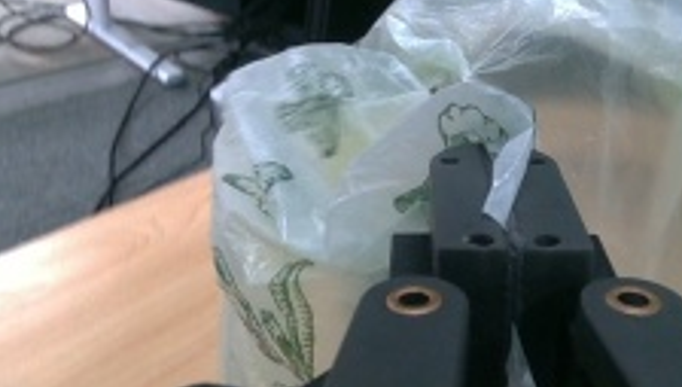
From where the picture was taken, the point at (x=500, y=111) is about 12.4cm away.
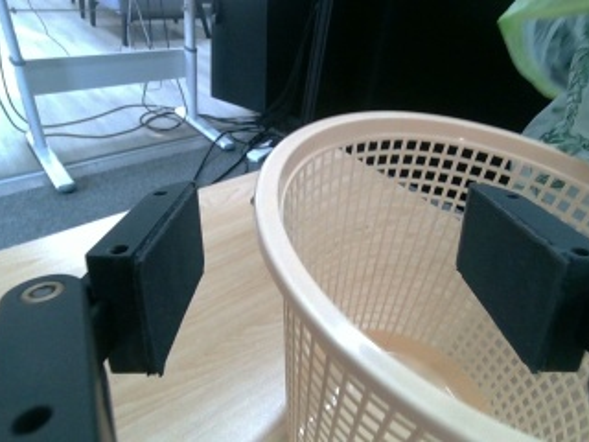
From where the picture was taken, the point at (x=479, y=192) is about 10.2cm away.
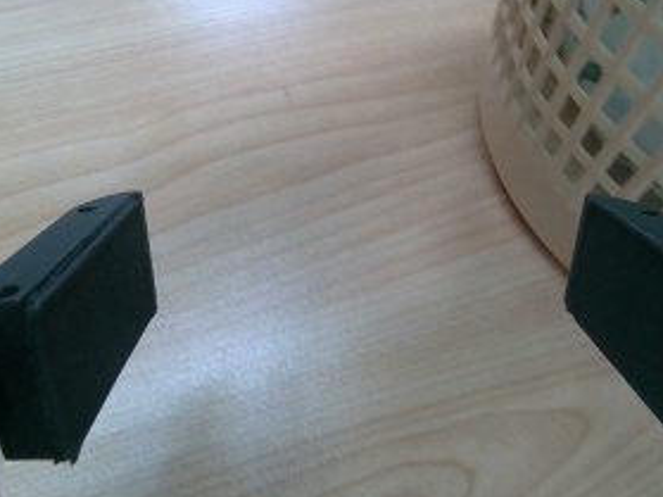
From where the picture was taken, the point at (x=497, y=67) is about 17.2cm away.
